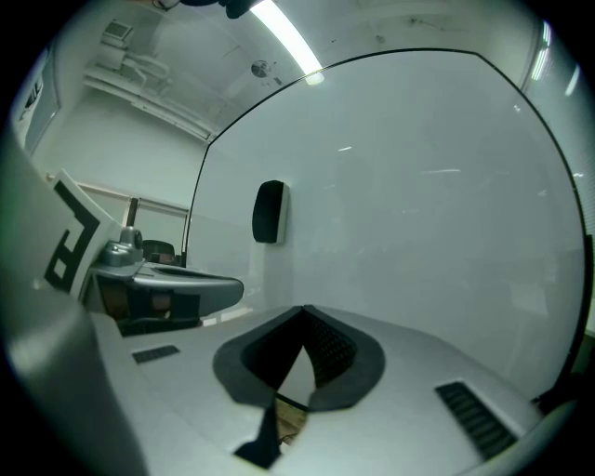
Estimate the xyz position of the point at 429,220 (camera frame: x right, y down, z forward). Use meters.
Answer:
(0.159, -0.020, 0.137)

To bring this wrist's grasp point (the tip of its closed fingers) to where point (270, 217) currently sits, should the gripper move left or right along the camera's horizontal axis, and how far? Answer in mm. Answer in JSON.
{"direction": "left", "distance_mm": 44}

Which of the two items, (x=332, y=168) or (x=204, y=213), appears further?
(x=204, y=213)

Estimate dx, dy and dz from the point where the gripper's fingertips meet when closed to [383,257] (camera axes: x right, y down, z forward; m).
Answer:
(0.112, -0.026, 0.054)

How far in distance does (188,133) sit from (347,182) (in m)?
2.788

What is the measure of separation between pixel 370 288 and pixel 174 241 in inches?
91.51

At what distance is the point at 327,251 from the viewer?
200 mm

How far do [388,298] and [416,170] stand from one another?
17.5cm

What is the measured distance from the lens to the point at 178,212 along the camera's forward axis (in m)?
1.629

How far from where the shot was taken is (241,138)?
402mm

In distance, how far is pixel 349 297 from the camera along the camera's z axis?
0.174 m

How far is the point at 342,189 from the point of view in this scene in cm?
20.1

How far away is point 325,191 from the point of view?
215mm

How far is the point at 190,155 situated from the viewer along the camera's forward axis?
167.8 centimetres

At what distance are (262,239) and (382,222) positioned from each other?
0.618 ft

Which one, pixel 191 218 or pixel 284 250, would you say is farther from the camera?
pixel 191 218

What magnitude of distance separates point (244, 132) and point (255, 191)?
0.927 feet

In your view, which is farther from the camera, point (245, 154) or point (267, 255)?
point (245, 154)

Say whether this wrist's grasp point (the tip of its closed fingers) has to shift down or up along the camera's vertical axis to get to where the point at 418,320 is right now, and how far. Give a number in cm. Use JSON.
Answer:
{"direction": "down", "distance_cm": 4.9}

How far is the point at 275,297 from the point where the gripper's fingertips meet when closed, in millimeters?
144

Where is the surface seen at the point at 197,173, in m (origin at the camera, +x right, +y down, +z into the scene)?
(-1.619, -0.999, 1.814)

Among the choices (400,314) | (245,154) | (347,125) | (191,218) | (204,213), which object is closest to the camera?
(400,314)

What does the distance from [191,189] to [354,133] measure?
2.400m

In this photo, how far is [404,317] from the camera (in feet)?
0.442

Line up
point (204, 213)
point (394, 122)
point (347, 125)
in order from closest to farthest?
point (394, 122)
point (347, 125)
point (204, 213)

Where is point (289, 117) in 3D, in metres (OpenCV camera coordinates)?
(-0.027, -0.302, 0.293)

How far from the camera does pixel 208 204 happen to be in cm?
43.6
